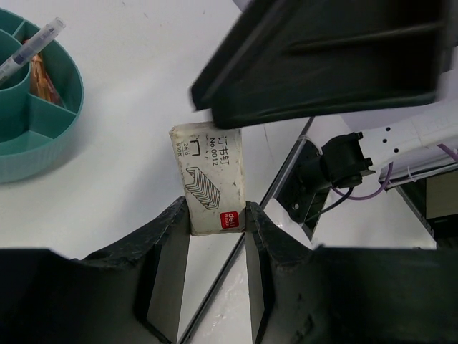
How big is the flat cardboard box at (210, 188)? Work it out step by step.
Physical span ≈ 5.4 cm
Endpoints: (204, 122), (215, 233)
Span in the image = √((215 − 204)² + (233 − 122)²) = 112 px
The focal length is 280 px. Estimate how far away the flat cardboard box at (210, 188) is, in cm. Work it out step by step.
Distance from the camera = focal length × physical span / span in the image = 280 × 5.4 / 112 = 13.5 cm
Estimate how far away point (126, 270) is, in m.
0.06
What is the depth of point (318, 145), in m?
0.66
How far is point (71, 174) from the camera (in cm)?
33.1
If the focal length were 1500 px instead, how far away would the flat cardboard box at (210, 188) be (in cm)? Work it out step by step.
Distance from the camera = focal length × physical span / span in the image = 1500 × 5.4 / 112 = 72.3 cm
